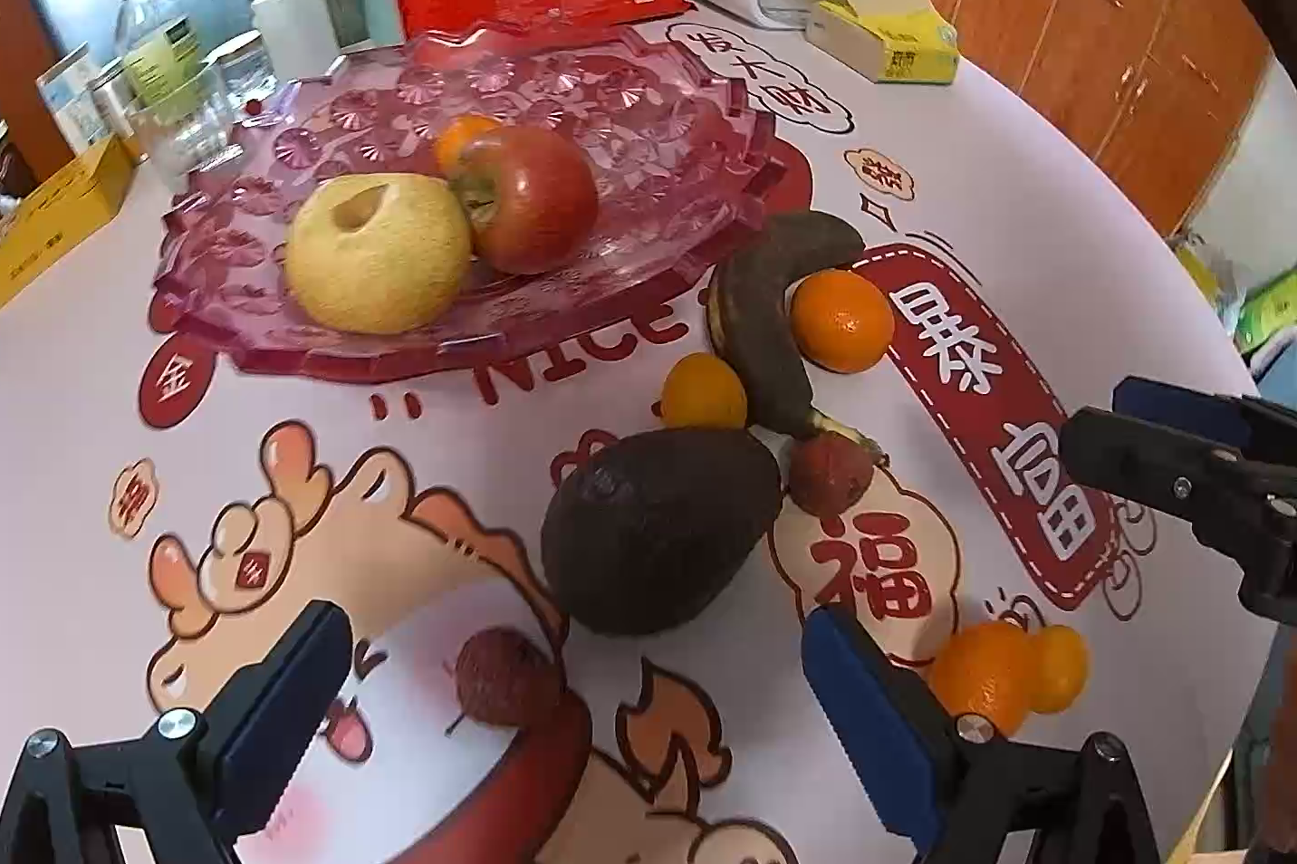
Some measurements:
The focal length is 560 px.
**Does the width of the dark avocado at (661, 518) exceed 190 millimetres? Answer yes or no.**
no

**Could you work out the distance between the dark avocado at (661, 518) and the reddish-brown wrinkled fruit at (510, 686)? [millimeters]**
about 63 millimetres

**The red apple at (525, 187) and the pink fruit tray: which one is nearer to the camera?**
the red apple

**Please report the distance between the lens and the dark avocado at (661, 518). [millimeters]**
about 144 millimetres

**So how far away from us is the reddish-brown wrinkled fruit at (510, 686) in this picture? [millimeters]**
about 146 millimetres

